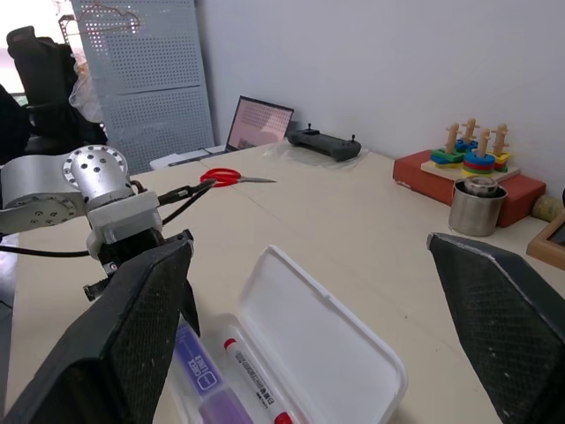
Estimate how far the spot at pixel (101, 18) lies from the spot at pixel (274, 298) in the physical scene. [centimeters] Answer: 147.1 cm
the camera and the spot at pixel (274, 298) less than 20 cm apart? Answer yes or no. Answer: No
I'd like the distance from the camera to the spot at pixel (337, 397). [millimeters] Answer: 282 mm
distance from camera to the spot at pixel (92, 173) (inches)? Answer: 12.4 in
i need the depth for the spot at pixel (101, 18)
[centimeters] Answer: 134.6 cm
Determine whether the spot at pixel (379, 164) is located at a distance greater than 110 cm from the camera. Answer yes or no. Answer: No
